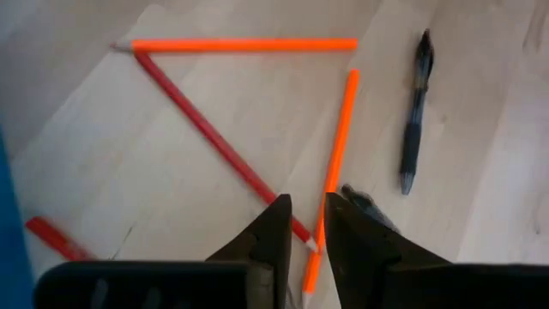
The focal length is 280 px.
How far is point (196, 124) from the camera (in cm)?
17.5
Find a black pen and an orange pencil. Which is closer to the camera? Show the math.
Black pen: at (425, 51), depth ≈ 22.7 cm
Orange pencil: at (155, 45), depth ≈ 17.6 cm
Comparison: 17.6 < 22.7
Closer to the camera: orange pencil
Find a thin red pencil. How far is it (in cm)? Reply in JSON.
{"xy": [208, 131], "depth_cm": 17.5}
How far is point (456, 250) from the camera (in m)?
0.21
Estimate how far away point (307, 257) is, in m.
0.18
